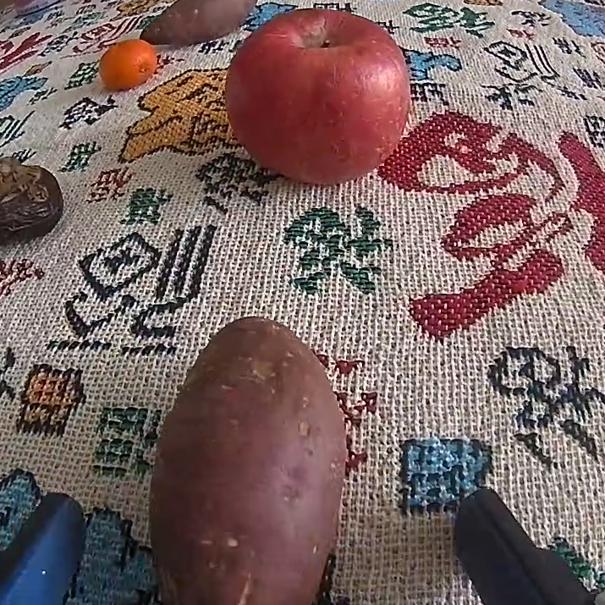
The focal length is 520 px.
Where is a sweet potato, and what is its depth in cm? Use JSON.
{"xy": [247, 479], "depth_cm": 9.3}
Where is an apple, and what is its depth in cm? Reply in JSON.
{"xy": [317, 85], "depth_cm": 14.7}
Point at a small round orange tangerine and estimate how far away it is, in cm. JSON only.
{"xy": [129, 63], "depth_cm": 24.8}
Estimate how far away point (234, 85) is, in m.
0.16
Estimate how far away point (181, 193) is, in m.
0.20
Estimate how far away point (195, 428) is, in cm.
9.9
